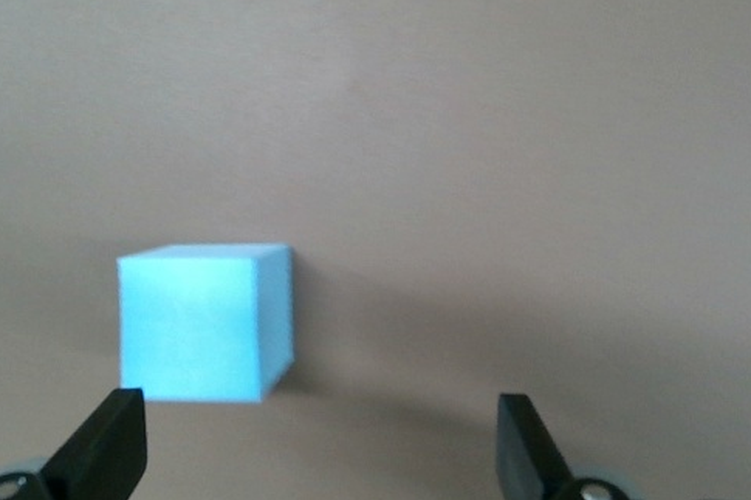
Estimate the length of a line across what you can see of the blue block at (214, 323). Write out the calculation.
Physical span ≈ 7.6 cm
Endpoints: (121, 325), (291, 322)
Span in pixels = sqrt((291 - 121)^2 + (325 - 322)^2) = 170 px
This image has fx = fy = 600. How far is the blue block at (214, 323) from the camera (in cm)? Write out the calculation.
Depth = focal length * physical span / span in pixels = 600 * 7.6 / 170 = 26.8 cm
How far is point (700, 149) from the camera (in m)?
0.287
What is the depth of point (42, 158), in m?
0.313
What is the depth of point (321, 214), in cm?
30.2
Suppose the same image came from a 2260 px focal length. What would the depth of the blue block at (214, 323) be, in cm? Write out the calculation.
Depth = focal length * physical span / span in pixels = 2260 * 7.6 / 170 = 101.0 cm
